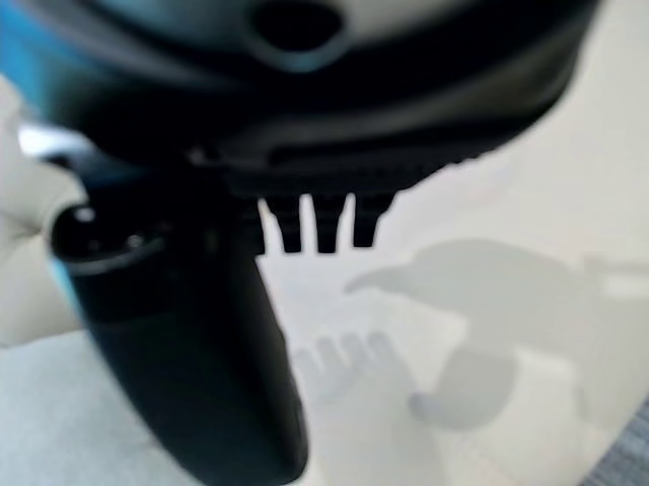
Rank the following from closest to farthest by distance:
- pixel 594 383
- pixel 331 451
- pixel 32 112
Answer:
pixel 32 112, pixel 594 383, pixel 331 451

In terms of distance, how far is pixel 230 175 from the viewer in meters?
0.067

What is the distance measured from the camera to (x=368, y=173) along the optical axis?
0.230ft

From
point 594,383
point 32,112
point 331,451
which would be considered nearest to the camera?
point 32,112

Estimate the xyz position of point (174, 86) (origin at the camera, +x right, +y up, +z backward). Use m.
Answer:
(-0.023, 0.026, -0.048)

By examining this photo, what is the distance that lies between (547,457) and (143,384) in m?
0.253

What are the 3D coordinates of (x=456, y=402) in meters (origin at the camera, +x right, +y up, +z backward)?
(0.101, -0.112, -0.230)

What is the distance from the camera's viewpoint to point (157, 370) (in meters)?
0.076

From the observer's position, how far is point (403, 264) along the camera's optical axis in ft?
0.990

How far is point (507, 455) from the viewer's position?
20.6 cm

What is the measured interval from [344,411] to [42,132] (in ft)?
0.909

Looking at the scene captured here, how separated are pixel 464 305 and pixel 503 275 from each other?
0.038 metres

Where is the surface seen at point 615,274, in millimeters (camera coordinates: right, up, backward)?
(205, -15, -213)

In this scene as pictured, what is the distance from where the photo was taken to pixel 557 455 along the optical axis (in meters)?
0.202

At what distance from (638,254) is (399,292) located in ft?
0.566

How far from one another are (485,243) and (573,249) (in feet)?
0.198

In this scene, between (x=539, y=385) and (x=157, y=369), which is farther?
(x=539, y=385)

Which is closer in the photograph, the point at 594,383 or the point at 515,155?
the point at 594,383

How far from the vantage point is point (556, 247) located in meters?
0.237

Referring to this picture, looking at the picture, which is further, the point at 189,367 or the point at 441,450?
the point at 441,450

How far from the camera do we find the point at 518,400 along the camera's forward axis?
212 millimetres

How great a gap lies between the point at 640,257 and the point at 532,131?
144 millimetres

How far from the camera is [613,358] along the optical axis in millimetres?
203
